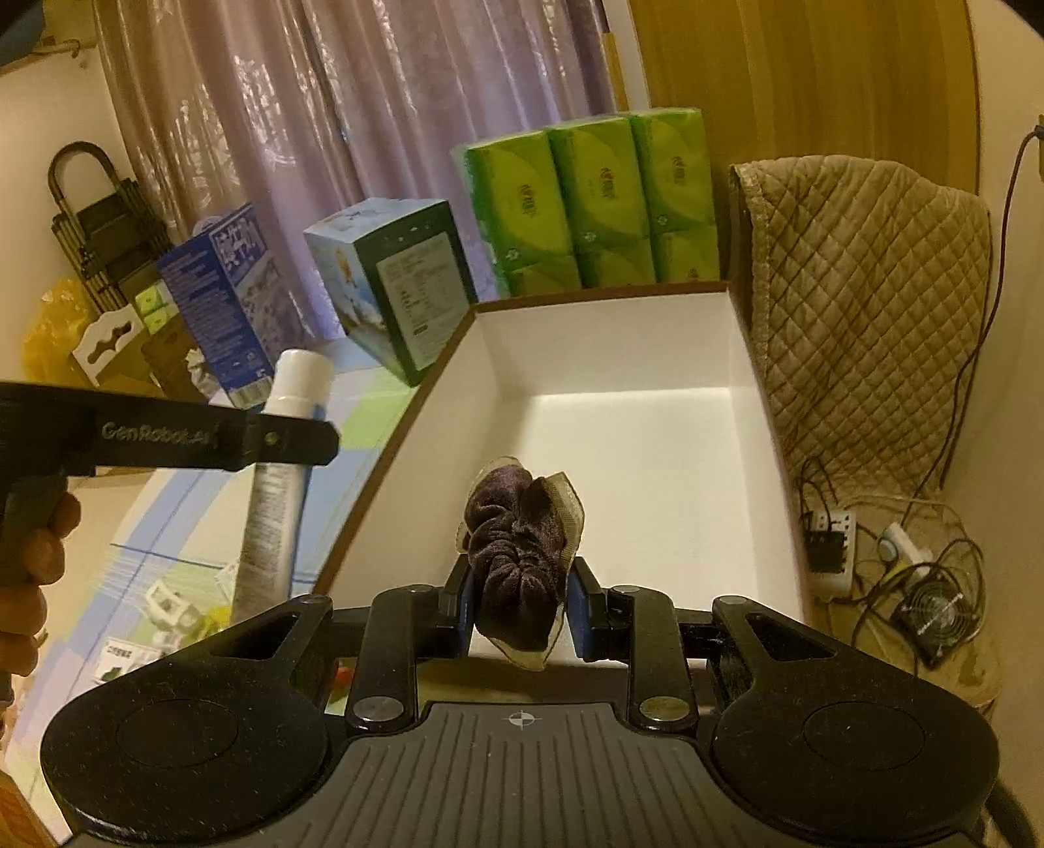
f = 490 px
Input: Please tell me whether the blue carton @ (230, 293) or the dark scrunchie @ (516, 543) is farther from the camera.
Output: The blue carton
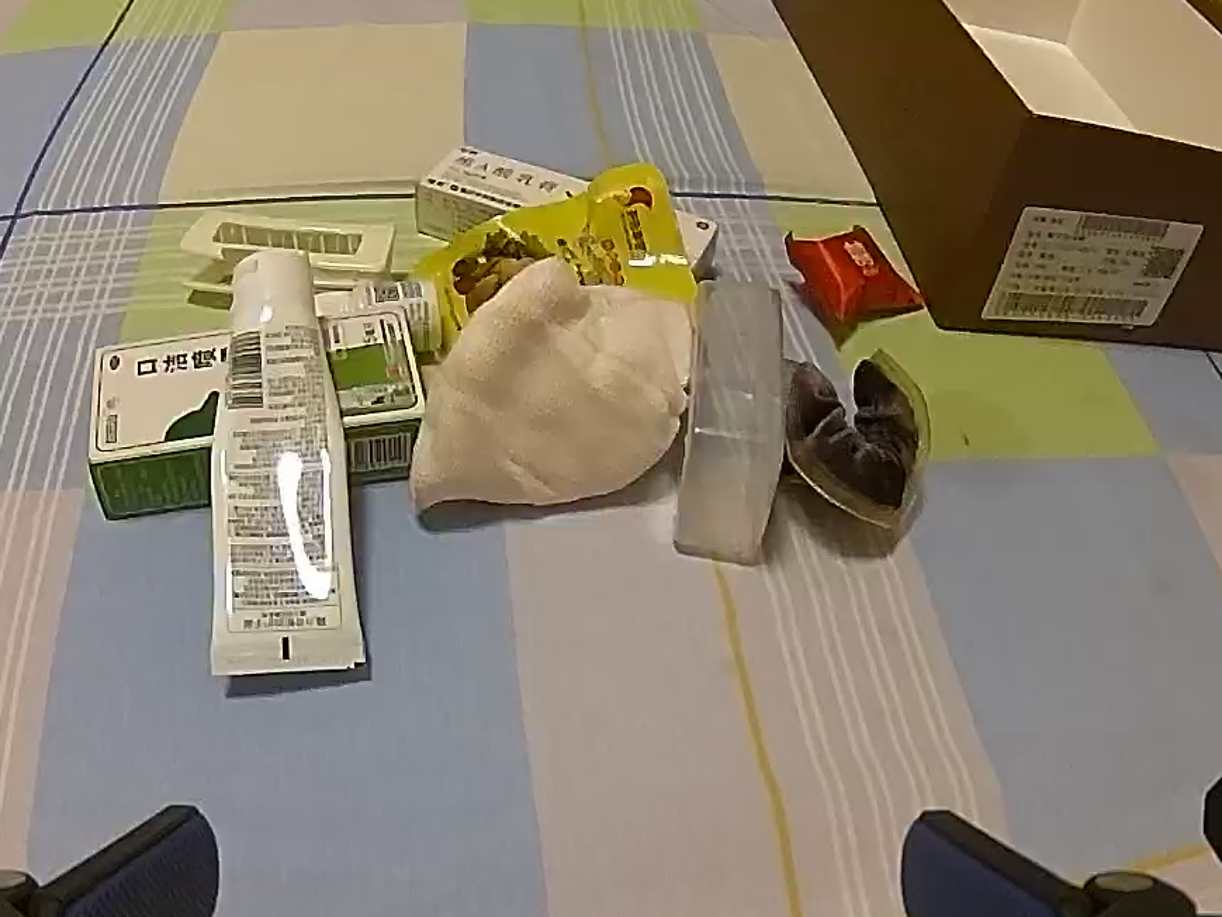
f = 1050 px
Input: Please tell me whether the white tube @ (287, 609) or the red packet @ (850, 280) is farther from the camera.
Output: The red packet
